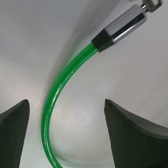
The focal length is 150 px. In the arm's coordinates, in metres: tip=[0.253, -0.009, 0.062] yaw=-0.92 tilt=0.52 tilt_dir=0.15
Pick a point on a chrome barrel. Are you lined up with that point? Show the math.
Chrome barrel: at (124, 26)
Where the gripper would land: (56, 82)
Gap right in the picture ≈ 0.066 m
Gap up in the picture ≈ 0.069 m
Picture right, in the arm's axes = (cos(yaw), sin(yaw)) = (cos(-0.92), sin(-0.92)) = (0.606, -0.796)
Picture up, in the arm's axes = (-sin(yaw), cos(yaw)) = (0.796, 0.606)
Move = gap right × picture right + gap up × picture up = 0.066 × (0.606, -0.796) + 0.069 × (0.796, 0.606) = (0.095, -0.011) m
New position = tip + move = (0.253, -0.009) + (0.095, -0.011) = (0.348, -0.020) m
Distance to move = √(0.095² + (-0.011)²) = 0.096 m
Lined up (within 0.02 m)? 0.096 ≥ 0.02, so no
